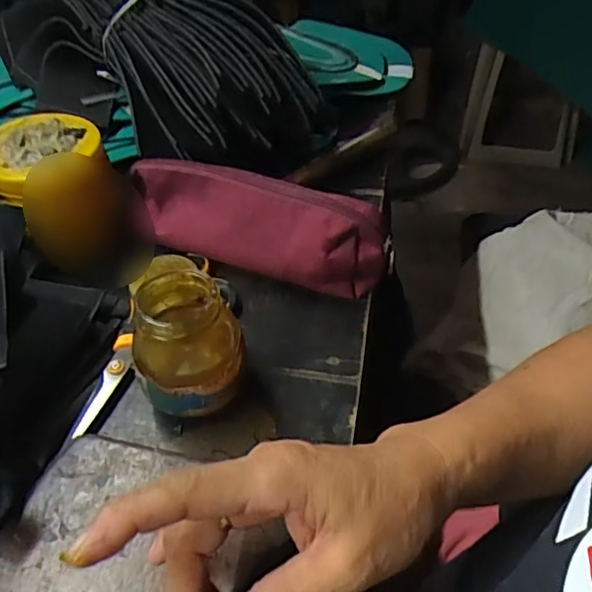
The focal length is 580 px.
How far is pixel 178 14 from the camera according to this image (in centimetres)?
55.7

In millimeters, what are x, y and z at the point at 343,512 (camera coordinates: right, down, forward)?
(19, 87, 233)

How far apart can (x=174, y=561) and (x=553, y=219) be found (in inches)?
27.34

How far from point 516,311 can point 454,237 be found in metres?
0.88

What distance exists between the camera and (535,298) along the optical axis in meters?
0.67

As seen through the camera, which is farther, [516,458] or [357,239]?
[357,239]

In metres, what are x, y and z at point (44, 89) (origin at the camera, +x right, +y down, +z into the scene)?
(-0.266, -0.219, 0.619)

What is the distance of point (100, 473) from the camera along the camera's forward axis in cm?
34.4

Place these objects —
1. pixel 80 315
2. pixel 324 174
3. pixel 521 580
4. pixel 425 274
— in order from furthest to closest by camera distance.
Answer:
1. pixel 425 274
2. pixel 324 174
3. pixel 80 315
4. pixel 521 580

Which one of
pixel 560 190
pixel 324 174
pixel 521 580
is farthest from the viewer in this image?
pixel 560 190

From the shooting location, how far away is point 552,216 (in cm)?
78.2

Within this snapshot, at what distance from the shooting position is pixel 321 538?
0.23 meters

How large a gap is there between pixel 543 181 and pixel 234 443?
157.7cm

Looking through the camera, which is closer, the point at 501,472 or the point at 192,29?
the point at 501,472

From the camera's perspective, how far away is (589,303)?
2.171 ft

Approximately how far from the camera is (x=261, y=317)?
45.4 cm

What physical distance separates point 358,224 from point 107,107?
0.34m

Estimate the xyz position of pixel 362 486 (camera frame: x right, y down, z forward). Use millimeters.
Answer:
(27, 78, 239)

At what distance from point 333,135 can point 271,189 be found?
186 millimetres

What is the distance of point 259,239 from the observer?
0.45 m

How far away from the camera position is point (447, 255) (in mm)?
1487

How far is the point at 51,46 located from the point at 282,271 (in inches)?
14.72

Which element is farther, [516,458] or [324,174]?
[324,174]
